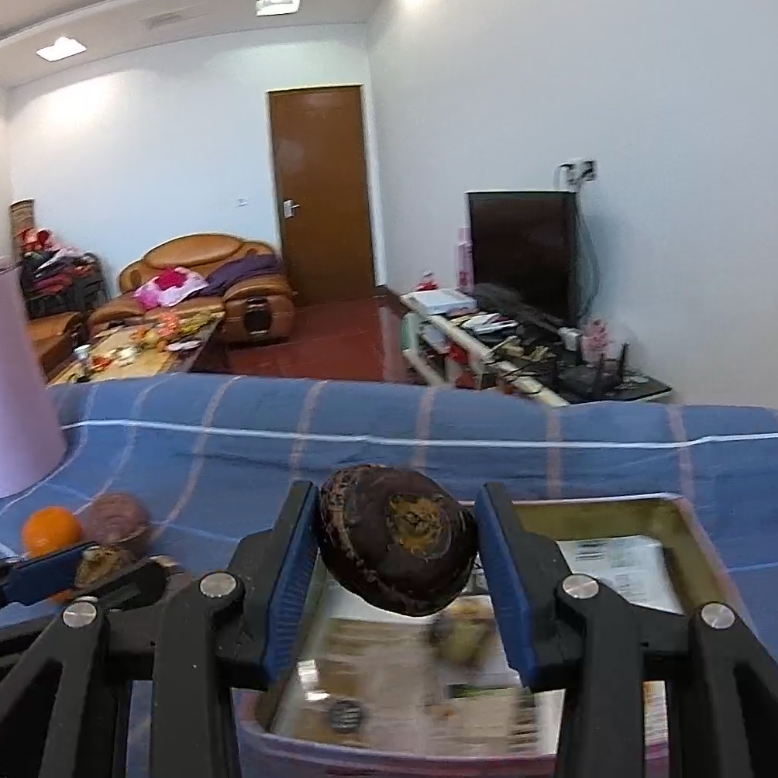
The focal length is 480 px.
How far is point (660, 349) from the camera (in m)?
1.269
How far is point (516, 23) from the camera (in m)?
1.598
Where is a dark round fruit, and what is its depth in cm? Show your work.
Location: (395, 538)
Edges: (316, 515), (473, 562)
Size in the image = sqrt((473 - 316)^2 + (562 - 515)^2) = 164 px
True size ≈ 3.9 cm
Distance = focal length * true size / size in the image = 480 * 3.9 / 164 = 11.4 cm
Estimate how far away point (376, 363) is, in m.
2.891
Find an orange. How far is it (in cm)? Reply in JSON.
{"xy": [50, 528], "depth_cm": 25.2}
